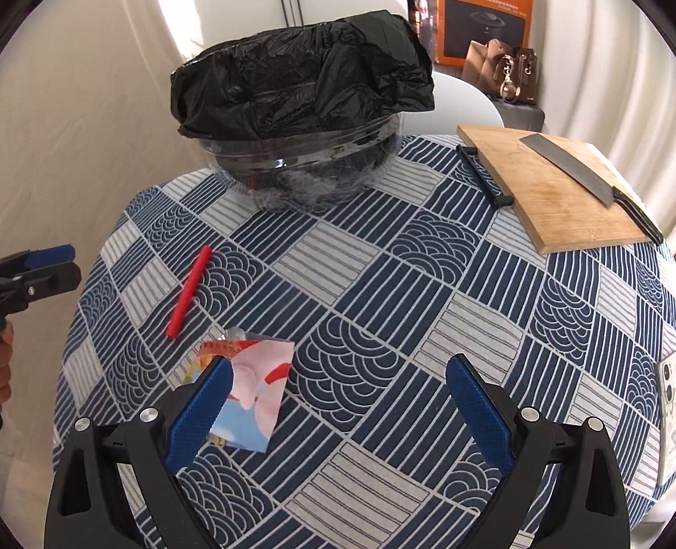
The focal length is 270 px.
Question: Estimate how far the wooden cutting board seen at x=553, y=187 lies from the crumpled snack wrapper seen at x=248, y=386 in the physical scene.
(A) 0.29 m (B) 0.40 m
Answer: B

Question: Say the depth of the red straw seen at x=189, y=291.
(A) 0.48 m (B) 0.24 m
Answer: B

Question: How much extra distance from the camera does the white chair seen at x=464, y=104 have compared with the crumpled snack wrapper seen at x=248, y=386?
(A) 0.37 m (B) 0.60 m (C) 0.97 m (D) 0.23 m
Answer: D

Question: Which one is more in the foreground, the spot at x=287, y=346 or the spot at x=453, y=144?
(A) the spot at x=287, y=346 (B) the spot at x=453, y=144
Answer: A

